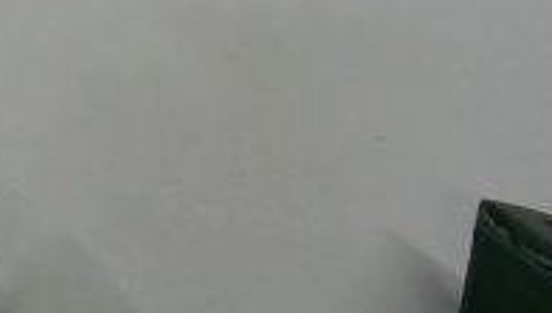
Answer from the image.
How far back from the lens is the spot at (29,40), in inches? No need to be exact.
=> 5
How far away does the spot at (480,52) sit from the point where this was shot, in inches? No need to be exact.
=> 6
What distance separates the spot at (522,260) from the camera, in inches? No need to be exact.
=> 3
